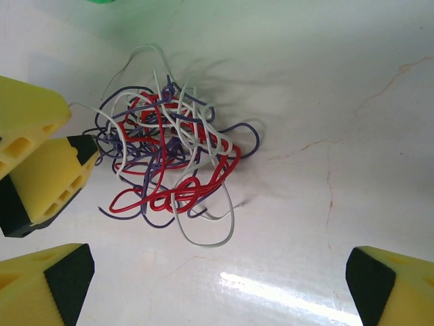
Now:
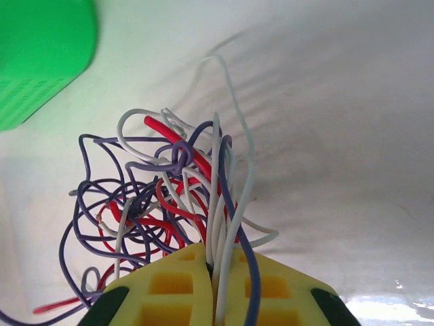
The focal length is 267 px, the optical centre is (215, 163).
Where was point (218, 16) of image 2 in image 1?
out of view
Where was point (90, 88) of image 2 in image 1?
out of view
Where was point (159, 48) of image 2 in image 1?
out of view
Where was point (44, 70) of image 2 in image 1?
out of view
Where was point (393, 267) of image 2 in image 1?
out of view
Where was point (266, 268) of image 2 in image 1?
on the gripper
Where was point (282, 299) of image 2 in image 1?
on the gripper
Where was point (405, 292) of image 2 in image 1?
out of view
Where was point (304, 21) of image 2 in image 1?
out of view
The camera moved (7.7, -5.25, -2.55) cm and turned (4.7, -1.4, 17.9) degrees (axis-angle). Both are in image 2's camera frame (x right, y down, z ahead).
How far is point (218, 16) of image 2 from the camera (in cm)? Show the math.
Same point in image 1: out of view, so can't triangulate
Depth ~ 14.8 cm
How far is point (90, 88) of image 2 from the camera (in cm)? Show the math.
Same point in image 1: out of view, so can't triangulate
Depth ~ 22.3 cm
